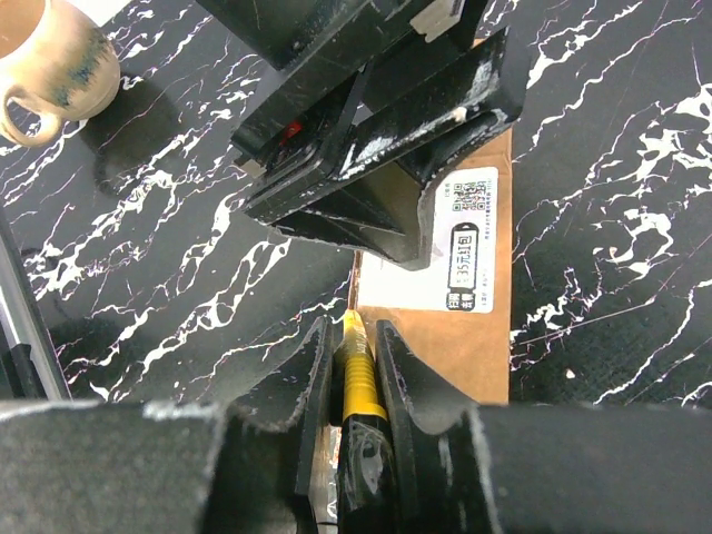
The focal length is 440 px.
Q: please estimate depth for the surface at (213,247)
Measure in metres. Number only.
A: 0.338
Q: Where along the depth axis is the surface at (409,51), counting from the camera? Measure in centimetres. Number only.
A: 11.7
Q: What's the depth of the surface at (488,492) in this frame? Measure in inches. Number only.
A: 1.2
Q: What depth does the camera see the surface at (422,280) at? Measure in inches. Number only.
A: 8.1
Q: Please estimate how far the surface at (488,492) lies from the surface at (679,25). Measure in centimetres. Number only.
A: 37.4
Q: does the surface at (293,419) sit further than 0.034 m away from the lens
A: yes
